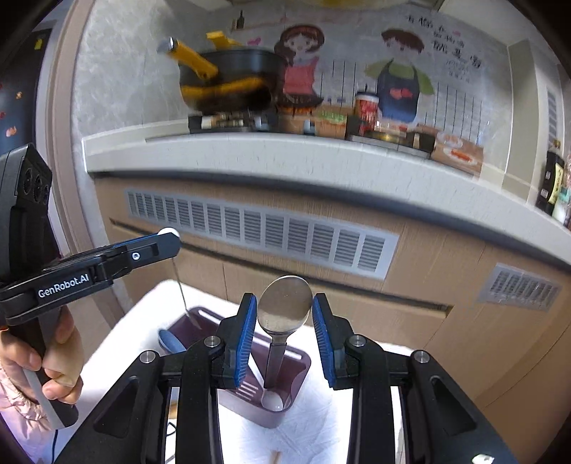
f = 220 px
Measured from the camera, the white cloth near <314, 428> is twenty-three centimetres away.
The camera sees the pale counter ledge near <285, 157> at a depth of twenty-six centimetres.
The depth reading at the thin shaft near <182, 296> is forty-five centimetres.
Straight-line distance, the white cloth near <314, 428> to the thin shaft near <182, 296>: thirty-eight centimetres.
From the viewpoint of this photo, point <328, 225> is thirty-one centimetres away.
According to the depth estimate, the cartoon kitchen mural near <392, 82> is fifty-six centimetres from the camera.
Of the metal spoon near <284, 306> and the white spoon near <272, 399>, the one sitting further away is the white spoon.
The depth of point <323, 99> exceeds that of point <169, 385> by sixty-two centimetres.
